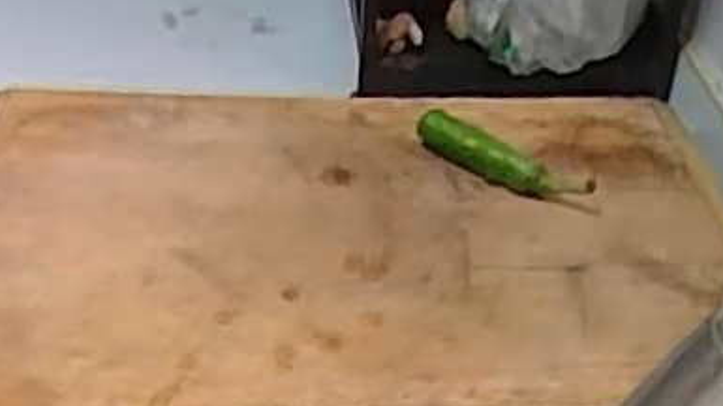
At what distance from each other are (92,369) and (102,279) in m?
0.073

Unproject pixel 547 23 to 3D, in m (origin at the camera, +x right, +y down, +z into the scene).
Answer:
(0.126, -0.121, 0.783)

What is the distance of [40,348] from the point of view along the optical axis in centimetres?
55.8

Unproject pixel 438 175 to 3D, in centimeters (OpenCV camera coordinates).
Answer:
(4.6, -1.6, 69.7)

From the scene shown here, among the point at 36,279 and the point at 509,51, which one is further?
the point at 509,51

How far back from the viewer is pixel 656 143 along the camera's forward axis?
745 millimetres

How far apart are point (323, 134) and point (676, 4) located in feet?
1.009

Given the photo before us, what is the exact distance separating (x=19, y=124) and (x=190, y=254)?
0.549ft

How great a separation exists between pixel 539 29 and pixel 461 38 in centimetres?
6.3

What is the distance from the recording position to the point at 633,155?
2.446 ft

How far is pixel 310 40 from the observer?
1326 mm

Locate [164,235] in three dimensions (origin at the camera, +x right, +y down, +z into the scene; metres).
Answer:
(-0.106, 0.018, 0.633)

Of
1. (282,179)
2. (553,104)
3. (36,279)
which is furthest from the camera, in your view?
(553,104)

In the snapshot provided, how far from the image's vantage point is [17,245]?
62.4 centimetres

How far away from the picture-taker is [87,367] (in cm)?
55.4

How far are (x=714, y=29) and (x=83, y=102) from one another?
0.442 meters

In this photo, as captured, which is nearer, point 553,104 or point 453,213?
point 453,213

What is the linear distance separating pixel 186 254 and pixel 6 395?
12.8 cm

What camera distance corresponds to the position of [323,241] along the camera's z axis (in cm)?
63.9

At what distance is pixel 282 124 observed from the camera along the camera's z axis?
72.3cm

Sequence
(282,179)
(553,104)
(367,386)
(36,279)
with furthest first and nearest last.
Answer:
(553,104) → (282,179) → (36,279) → (367,386)

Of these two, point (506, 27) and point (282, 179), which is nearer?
point (282, 179)

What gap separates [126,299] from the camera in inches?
23.75
